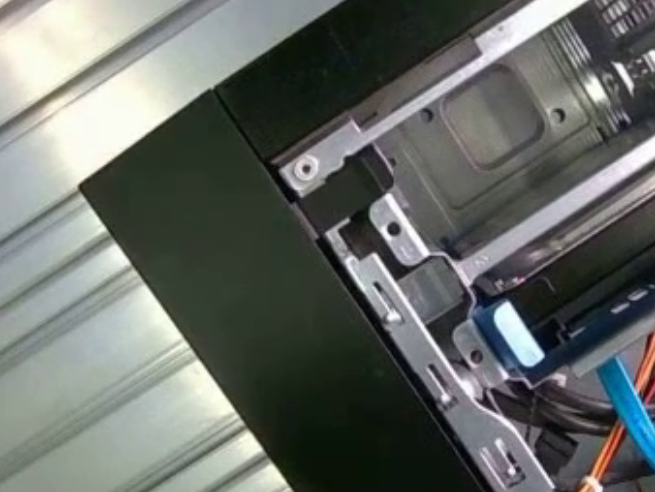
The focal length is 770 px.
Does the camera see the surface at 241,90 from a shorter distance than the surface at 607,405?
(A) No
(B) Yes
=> B
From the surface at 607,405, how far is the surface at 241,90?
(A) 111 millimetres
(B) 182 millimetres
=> B
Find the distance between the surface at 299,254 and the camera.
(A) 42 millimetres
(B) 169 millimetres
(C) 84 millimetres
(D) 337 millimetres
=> B
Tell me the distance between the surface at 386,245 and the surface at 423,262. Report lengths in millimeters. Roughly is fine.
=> 10 millimetres.
